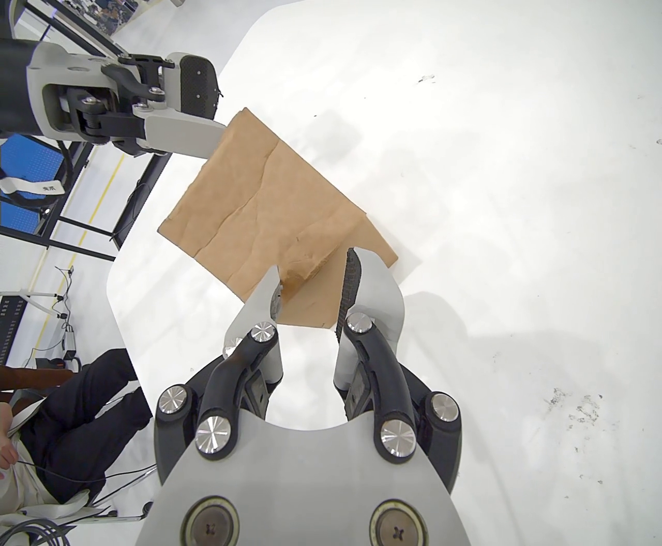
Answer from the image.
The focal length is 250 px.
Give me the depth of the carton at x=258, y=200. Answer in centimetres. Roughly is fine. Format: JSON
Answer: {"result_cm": 14}
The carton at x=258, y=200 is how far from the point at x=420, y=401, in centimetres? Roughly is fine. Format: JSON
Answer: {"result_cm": 12}
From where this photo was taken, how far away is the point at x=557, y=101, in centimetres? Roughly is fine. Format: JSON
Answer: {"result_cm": 15}
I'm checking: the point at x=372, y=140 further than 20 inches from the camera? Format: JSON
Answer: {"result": false}
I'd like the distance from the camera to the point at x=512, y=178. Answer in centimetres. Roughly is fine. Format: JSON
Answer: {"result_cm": 16}
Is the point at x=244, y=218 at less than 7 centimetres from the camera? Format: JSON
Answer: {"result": false}
